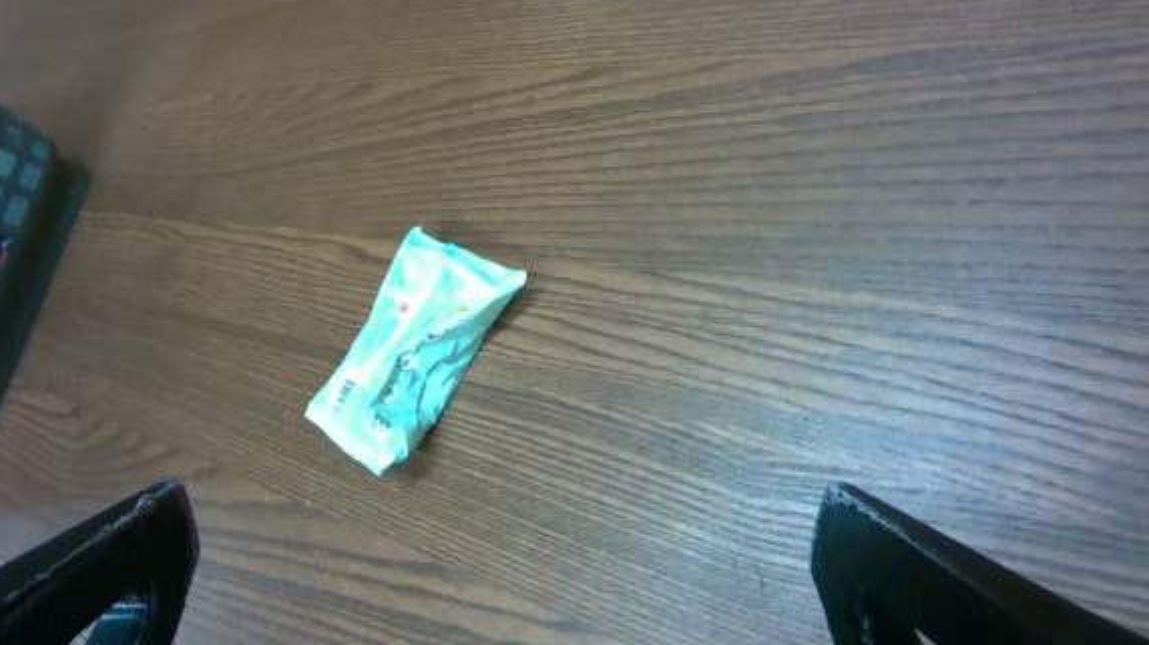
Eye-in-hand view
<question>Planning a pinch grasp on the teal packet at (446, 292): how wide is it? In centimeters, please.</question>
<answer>5.6 cm</answer>
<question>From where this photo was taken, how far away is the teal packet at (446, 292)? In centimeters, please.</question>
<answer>33.3 cm</answer>
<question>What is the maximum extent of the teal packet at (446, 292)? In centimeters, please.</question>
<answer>12.4 cm</answer>
